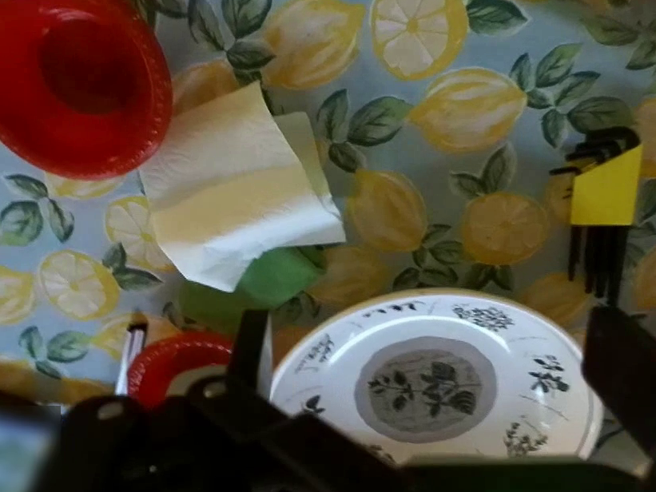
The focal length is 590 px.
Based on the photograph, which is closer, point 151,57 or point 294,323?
point 151,57

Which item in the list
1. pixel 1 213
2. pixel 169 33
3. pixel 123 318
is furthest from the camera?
pixel 123 318

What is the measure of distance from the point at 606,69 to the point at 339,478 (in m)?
0.475

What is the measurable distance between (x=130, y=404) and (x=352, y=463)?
0.152 feet

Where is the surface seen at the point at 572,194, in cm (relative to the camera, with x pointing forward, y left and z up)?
(51.9, -21.5, 4.5)

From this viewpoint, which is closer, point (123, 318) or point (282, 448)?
point (282, 448)

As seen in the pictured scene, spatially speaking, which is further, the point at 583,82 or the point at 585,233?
the point at 585,233

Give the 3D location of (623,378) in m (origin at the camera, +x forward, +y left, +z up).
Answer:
(0.140, -0.071, -0.032)

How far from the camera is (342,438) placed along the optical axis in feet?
0.308

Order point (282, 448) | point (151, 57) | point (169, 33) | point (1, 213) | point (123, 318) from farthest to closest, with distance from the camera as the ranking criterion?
point (123, 318), point (1, 213), point (169, 33), point (151, 57), point (282, 448)

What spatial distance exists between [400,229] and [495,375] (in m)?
0.194

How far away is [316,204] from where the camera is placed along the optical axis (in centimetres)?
45.6

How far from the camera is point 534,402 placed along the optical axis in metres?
0.603

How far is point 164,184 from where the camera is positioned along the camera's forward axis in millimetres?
479

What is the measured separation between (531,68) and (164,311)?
399mm

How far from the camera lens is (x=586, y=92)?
1.563ft

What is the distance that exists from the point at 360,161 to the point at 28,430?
1.494ft

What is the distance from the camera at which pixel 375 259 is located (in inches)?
21.62

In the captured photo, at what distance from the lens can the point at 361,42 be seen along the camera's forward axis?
455 millimetres

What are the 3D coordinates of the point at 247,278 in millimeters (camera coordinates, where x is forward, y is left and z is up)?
(534, 74, -30)

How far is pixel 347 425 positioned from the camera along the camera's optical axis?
2.029 feet

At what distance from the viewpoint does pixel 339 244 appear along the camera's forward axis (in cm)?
54.1

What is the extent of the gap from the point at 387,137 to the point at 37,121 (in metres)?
0.278
